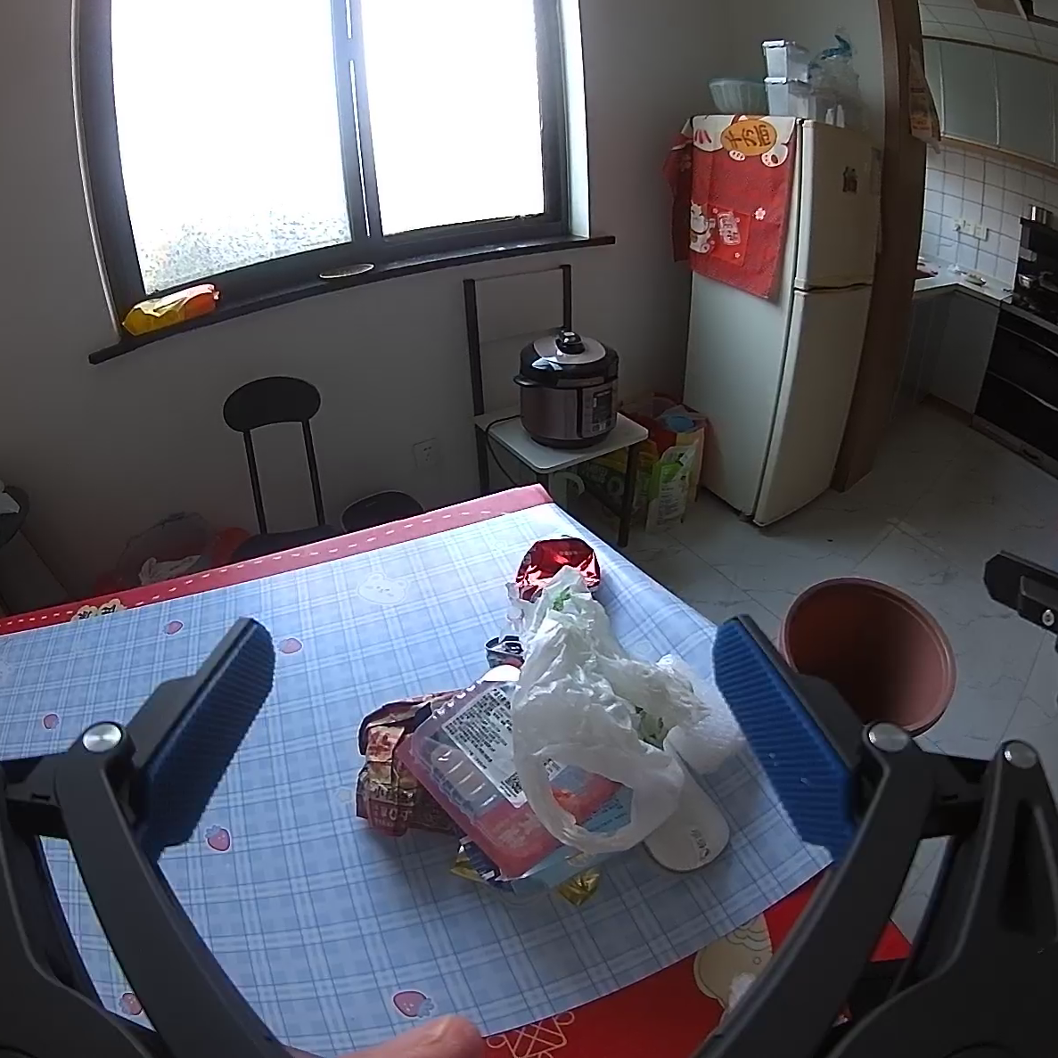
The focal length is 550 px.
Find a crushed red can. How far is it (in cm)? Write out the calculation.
Location: (572, 548)
Opposite edges: (517, 573), (596, 561)
Apparent span = √((596 - 517)² + (573 - 561)²) = 80 px
Actual span ≈ 9.5 cm
Distance = focal length · actual span / apparent span = 550 · 9.5 / 80 = 65.3 cm
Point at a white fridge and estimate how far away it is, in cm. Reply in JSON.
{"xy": [770, 375], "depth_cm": 155.1}
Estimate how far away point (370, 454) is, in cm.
162.9
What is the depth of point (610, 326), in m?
1.836
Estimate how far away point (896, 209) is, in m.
1.350
